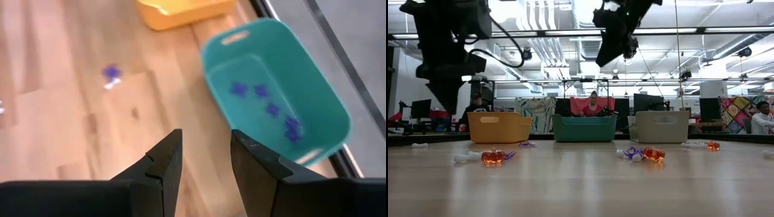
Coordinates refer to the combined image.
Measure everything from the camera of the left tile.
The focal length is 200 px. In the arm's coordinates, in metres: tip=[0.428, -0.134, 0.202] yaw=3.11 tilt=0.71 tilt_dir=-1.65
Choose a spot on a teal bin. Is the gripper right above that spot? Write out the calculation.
Teal bin: pixel (283, 114)
Where the gripper would land: (192, 164)
Error right in the picture ≈ 0.153 m
Error up in the picture ≈ 0.082 m
Picture right, in the arm's axes = (cos(yaw), sin(yaw)) = (cos(3.11), sin(3.11)) = (-1.000, 0.032)
Picture up, in the arm's axes = (-sin(yaw), cos(yaw)) = (-0.032, -1.000)
Move = error right × picture right + error up × picture up = 0.153 × (-1.000, 0.032) + 0.082 × (-0.032, -1.000) = (-0.156, -0.077) m
Goal = tip + move = (0.428, -0.134) + (-0.156, -0.077) = (0.272, -0.211) m
Distance to move = √((-0.156)² + (-0.077)²) = 0.174 m
Lined up (within 0.02 m)? 0.174 ≥ 0.02, so no
